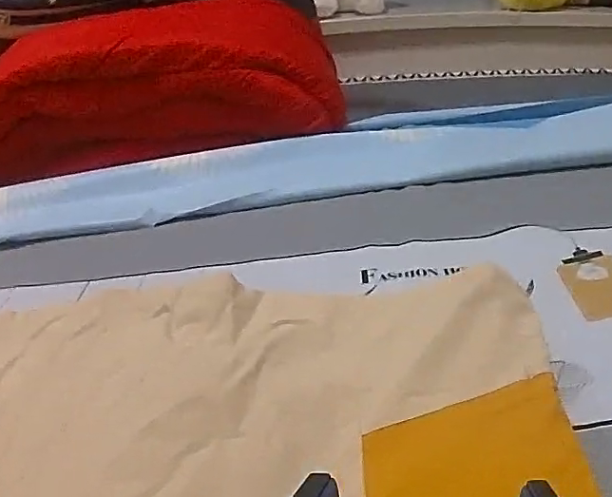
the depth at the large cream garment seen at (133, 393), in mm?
529 millimeters.

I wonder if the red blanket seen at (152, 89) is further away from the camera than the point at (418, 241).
Yes.

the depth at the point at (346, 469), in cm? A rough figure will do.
41 centimeters.

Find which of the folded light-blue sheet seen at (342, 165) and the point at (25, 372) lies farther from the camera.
The folded light-blue sheet seen at (342, 165).

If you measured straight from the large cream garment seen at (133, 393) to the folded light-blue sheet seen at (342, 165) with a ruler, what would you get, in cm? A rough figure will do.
51 centimeters.

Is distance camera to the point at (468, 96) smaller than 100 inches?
Yes.

